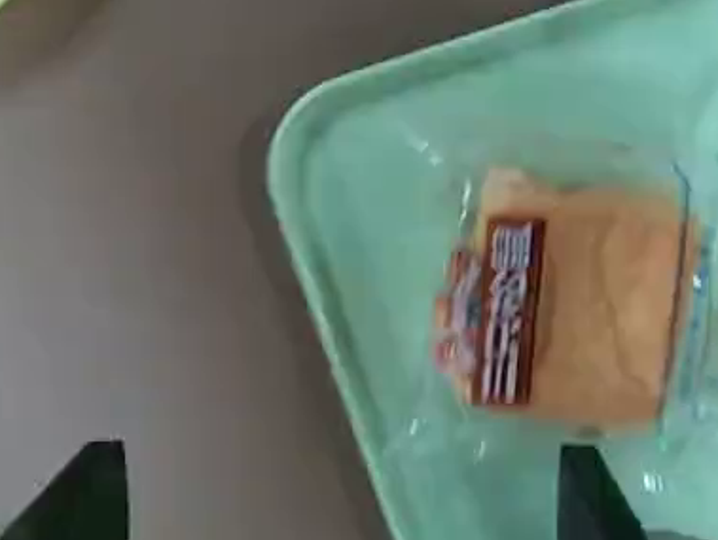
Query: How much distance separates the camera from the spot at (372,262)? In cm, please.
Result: 27.5 centimetres.
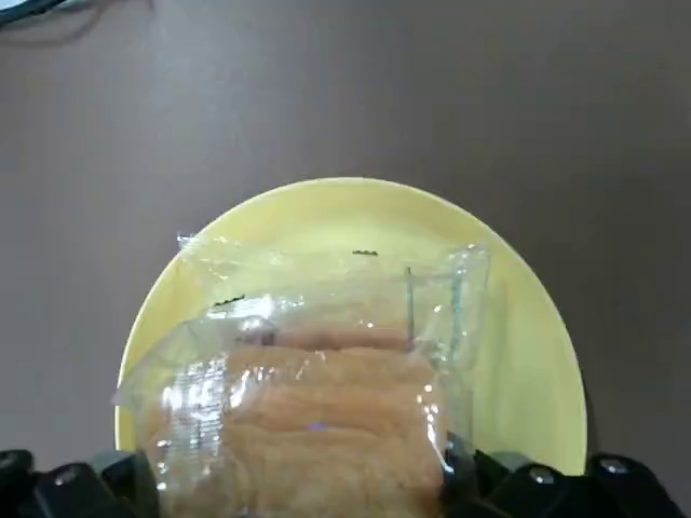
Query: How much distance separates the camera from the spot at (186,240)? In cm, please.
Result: 20.3 centimetres.
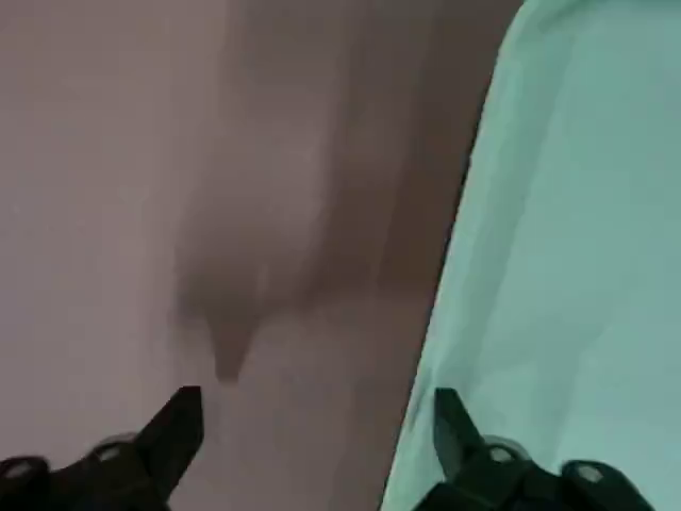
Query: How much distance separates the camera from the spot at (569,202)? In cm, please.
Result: 12.9 centimetres.
